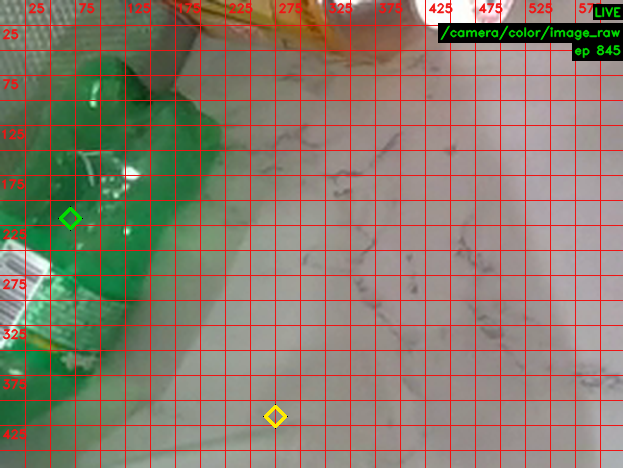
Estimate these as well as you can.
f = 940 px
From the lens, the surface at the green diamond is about 305 millimeters away.
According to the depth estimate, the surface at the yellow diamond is 293 millimeters from the camera.
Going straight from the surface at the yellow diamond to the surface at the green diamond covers 91 millimeters.
